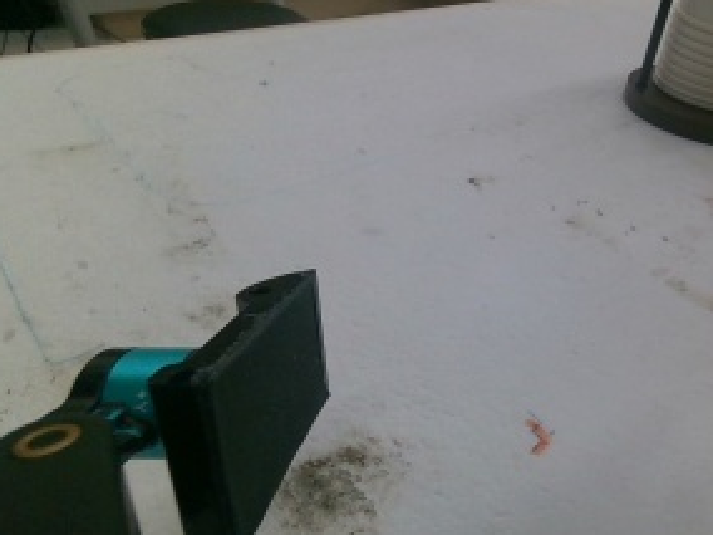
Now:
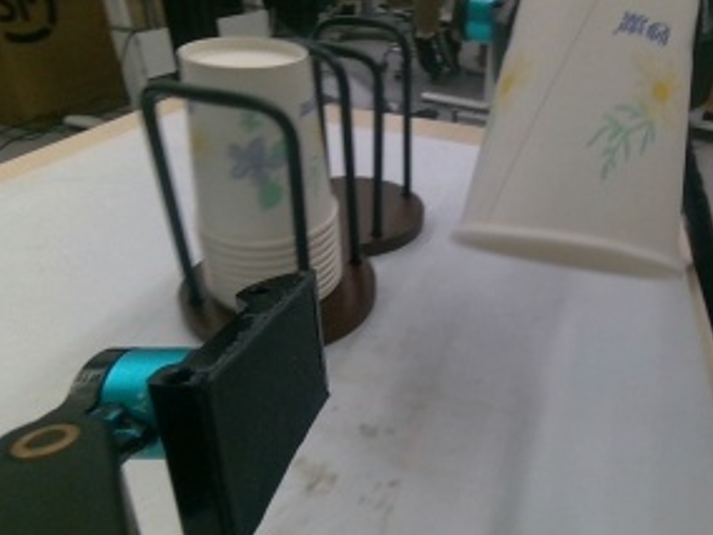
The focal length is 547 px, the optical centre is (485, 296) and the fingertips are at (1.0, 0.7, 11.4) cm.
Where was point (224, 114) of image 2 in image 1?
out of view
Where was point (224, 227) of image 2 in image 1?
[702, 6]
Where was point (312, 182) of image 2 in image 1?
out of view
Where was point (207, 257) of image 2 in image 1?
[669, 37]
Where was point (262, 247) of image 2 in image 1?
out of view
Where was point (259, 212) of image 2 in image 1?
out of view
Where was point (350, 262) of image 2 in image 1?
out of view
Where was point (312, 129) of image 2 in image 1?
out of view
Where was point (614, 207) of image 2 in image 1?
out of view
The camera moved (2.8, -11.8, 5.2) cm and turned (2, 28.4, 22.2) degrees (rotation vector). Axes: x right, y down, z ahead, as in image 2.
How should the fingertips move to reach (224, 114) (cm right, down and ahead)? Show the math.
Same point in image 1: out of view, so can't triangulate
Depth ≈ 23.2 cm
Right of the camera = (x − centre x) × depth ÷ focal length = (224 − 485) × 23.2 ÷ 547 = -11.1 cm
Down from the camera = (y − centre y) × depth ÷ focal length = (114 − 296) × 23.2 ÷ 547 = -7.7 cm
From the fingertips = (right, down, depth) − fingertips = (-11.1, -7.7, 23.2) − (1.0, 0.7, 11.4) = (-12.1, -8.4, 11.8) cm
Is that point where the fingertips would close? no
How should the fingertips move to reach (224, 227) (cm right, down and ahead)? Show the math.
Same point in image 1: (702, 6)
Lens distortion: small
Corrected for the turn = (702, 6) rotated by (-2, -28.4, -22.2) degrees = (309, 28)
Shift in y = 28 − 227 = -199 px
Pixels from centre = 28 − 296 = -268 px
Depth = (focal length × move down − pixels from centre × move ahead) ÷ shift = (547 × (-11.8) − (-268) × 5.2) ÷ (-199) = (-6454.6 − (-1393.6)) ÷ (-199) = -5061 ÷ (-199) = 25.4 cm
Right of the camera = (x − centre x) × depth ÷ focal length = (224 − 485) × 25.4 ÷ 547 = -12.1 cm
Down from the camera = (y − centre y) × depth ÷ focal length = (227 − 296) × 25.4 ÷ 547 = -3.2 cm
From the fingertips = (right, down, depth) − fingertips = (-12.1, -3.2, 25.4) − (1.0, 0.7, 11.4) = (-13.1, -3.9, 14.0) cm
Is that point where the fingertips would close? no
